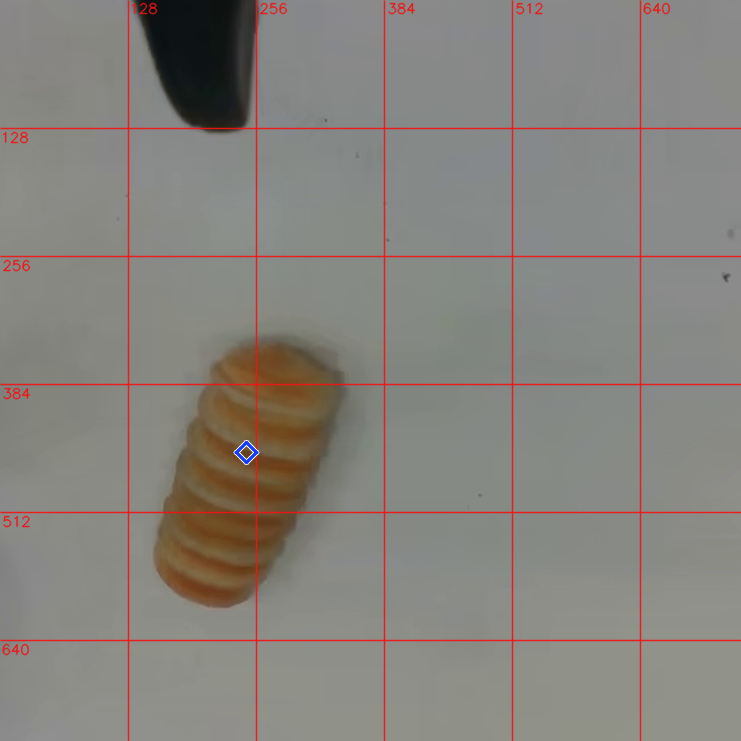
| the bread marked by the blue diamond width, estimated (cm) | 6.4 |
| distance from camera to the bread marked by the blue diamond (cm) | 50.8 |
